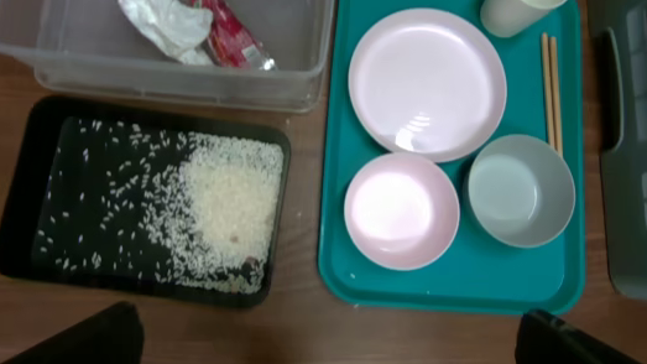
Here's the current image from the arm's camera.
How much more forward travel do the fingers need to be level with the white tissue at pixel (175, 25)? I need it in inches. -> about 15.3 in
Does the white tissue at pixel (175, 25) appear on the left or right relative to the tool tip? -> left
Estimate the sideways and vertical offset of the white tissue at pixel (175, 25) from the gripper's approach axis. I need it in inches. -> left 6.6 in and up 1.3 in
